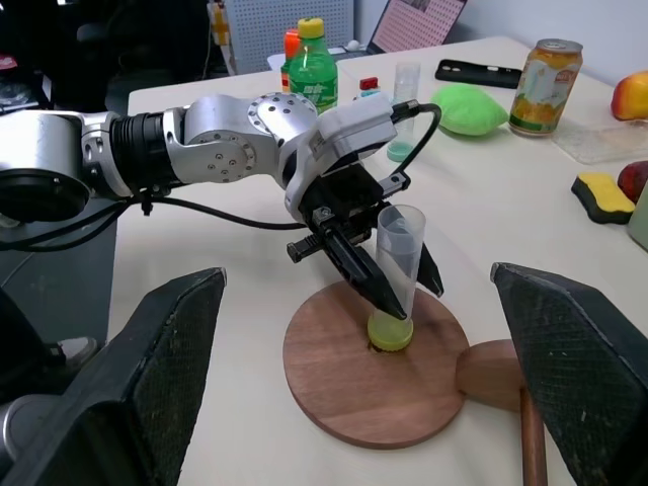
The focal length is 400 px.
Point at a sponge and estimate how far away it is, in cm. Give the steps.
Position in the image: (605, 203)
Edge pixels: (580, 173), (623, 224)
Span in the image = sqrt((623 - 580)**2 + (224 - 173)**2) = 67 px
Physical span ~ 7.5 cm
Depth = focal length * physical span / span in the image = 400 * 7.5 / 67 = 44.8 cm
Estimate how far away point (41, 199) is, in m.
0.271
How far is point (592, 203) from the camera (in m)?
0.427
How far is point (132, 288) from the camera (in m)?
0.366
